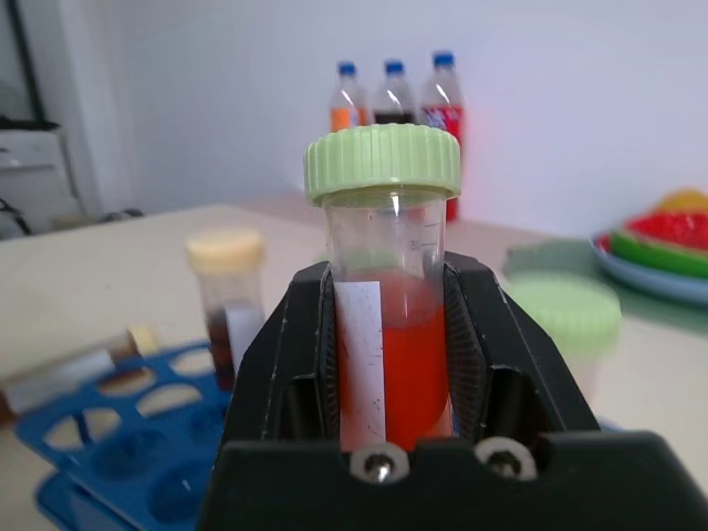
- For this image, determine the depth of the pale green cap at (383,164). Give it in cm. Roughly is fine. Don't use digits.
- Seven centimetres
- How far is the surface at (485,289) from where the picture was taken (cm)? Roughly is fine. Don't use digits.
- Eight centimetres
- What is the distance between the camera and the surface at (138,446) (cm)? Roughly is fine. Don't use digits.
- Seventeen centimetres
- Using depth, how far is the pale green cap at (383,164) from the surface at (485,289) (cm)? Roughly is fine. Don't use digits.
- Three centimetres
- Report the point-to-point distance between the surface at (351,121) and the surface at (378,363). Give it in cm. Roughly is fine. Don't use digits.
- Seventy-two centimetres
